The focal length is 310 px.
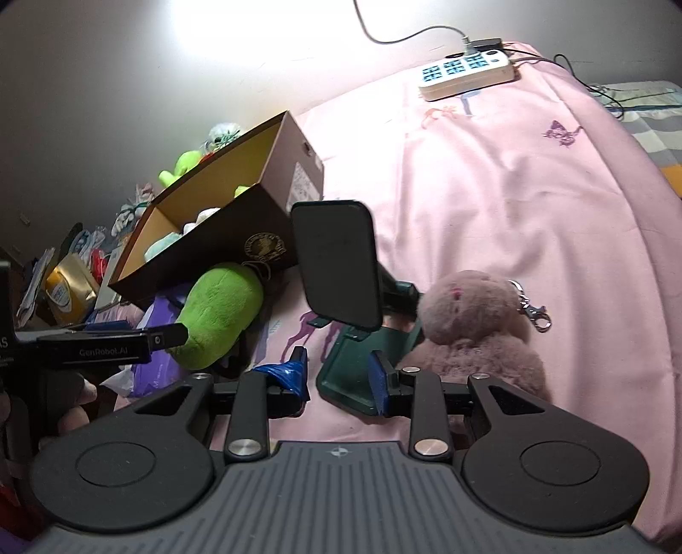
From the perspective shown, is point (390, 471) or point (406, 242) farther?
point (406, 242)

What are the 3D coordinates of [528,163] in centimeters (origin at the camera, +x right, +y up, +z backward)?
(19.2, 11.7, -26.9)

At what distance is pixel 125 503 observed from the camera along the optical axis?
0.109ft

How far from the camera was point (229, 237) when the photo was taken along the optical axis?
31.5 centimetres

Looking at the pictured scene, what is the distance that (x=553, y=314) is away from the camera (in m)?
0.189

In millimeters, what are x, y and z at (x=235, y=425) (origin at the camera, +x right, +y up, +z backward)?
(-24, -33, -63)

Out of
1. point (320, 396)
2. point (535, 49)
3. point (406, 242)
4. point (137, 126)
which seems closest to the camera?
point (320, 396)

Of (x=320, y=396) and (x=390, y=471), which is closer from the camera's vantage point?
(x=390, y=471)

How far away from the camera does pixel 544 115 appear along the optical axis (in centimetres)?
30.5

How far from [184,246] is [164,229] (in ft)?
0.881

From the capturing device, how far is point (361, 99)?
0.570m

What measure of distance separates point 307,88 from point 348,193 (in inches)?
16.18

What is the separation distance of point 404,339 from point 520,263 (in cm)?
11.2

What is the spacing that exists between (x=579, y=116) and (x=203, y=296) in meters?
0.480

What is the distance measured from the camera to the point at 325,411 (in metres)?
0.237

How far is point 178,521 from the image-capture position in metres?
0.034

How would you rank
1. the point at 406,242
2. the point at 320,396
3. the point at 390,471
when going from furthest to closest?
the point at 406,242 → the point at 320,396 → the point at 390,471

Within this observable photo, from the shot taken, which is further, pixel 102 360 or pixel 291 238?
pixel 291 238

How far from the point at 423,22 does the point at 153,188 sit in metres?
0.929

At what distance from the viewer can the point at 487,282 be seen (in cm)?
18.1

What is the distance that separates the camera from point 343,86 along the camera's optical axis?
2.043 feet

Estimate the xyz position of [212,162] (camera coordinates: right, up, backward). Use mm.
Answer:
(-210, 187, -464)

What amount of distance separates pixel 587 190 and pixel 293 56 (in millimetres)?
629
